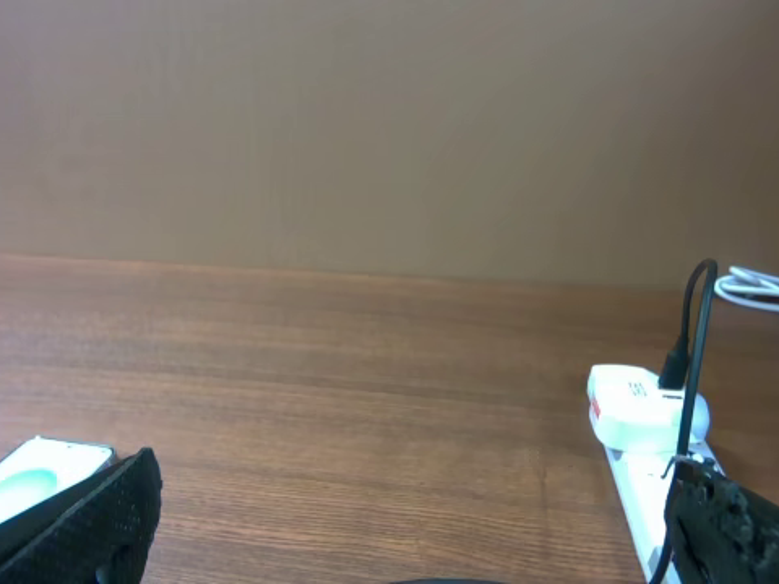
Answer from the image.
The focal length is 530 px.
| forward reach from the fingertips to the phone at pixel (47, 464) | 0.184 m. |
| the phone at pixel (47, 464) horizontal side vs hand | Left. |
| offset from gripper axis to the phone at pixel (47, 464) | Left 0.237 m / down 0.170 m. |
